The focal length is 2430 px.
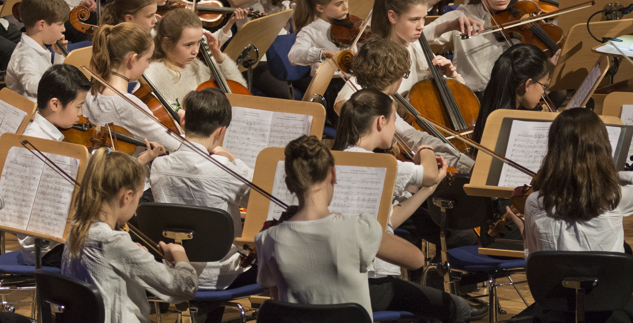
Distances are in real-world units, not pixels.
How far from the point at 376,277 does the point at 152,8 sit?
3.33 meters

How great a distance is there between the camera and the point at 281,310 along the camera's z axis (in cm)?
525

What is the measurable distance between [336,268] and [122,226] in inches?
49.7

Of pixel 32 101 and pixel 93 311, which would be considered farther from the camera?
pixel 32 101

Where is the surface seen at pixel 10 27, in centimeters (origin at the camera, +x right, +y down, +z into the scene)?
(-156, -69, 1246)

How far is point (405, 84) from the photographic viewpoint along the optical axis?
8.91m

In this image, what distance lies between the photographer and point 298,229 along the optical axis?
547cm

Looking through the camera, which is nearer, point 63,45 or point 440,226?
point 440,226

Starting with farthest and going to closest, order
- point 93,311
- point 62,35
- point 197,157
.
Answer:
point 62,35, point 197,157, point 93,311

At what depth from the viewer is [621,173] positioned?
6.75m

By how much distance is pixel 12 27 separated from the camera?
1248 cm

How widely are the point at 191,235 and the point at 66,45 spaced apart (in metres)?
4.16

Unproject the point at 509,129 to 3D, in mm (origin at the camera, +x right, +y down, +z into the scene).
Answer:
(576, -95, 7238)

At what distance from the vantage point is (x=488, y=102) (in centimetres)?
813

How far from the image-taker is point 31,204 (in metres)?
6.61

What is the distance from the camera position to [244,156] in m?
7.53

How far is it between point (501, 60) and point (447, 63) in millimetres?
882

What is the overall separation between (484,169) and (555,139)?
0.97 meters

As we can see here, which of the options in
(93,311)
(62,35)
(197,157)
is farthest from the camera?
(62,35)

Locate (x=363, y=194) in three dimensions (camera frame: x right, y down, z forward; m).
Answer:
(0.12, 0.09, 6.35)

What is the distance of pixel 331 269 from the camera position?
5.47 metres

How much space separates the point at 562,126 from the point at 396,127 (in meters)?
1.51

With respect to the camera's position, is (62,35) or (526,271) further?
(62,35)
